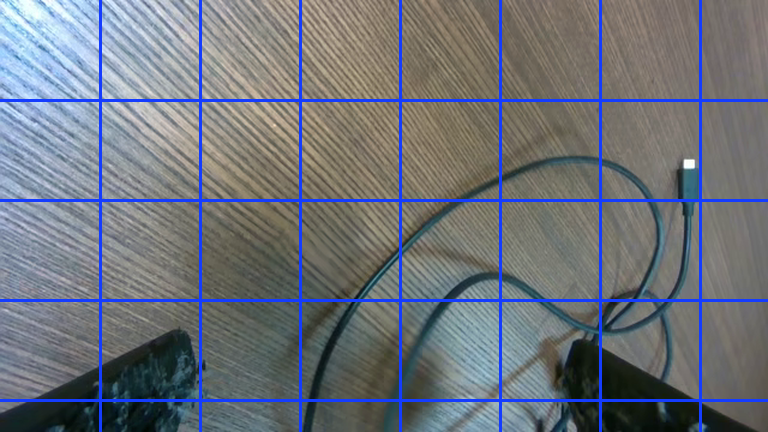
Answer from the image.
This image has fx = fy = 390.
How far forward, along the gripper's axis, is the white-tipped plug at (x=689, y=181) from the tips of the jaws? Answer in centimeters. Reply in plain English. The approach-axis offset between the TCP and the white-tipped plug at (x=689, y=181) is 19.4 cm.
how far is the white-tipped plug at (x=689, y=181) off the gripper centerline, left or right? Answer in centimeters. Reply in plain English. For the fingers to line up with the white-tipped plug at (x=689, y=181), the hand should shift 22.3 cm right.
